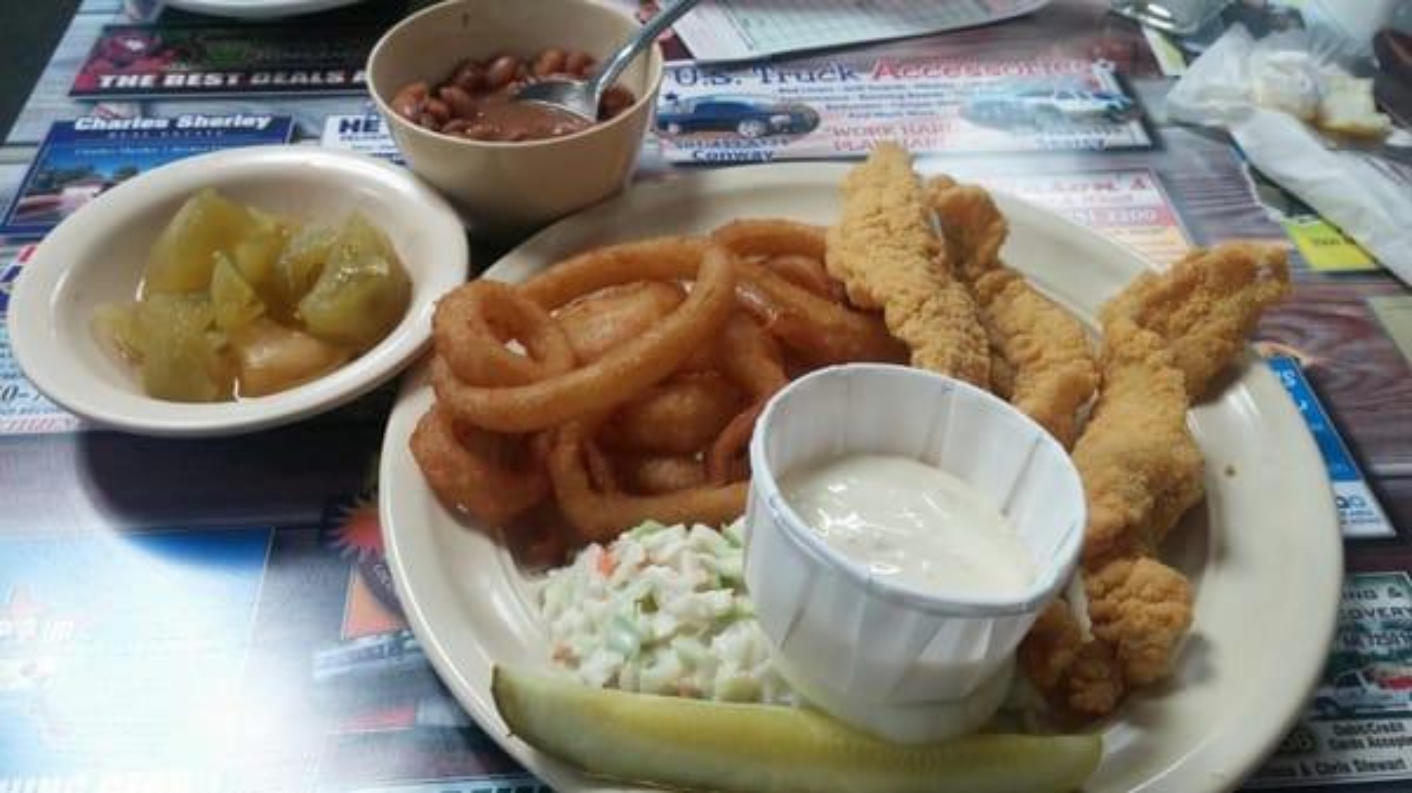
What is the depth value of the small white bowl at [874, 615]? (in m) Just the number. 0.338
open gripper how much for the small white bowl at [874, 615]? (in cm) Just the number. 7.1
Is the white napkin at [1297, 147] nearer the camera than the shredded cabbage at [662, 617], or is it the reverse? shredded cabbage
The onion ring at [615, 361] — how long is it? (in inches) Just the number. 3.0
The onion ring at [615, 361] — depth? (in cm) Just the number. 41.9
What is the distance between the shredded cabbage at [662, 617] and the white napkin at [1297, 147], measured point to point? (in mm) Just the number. 312
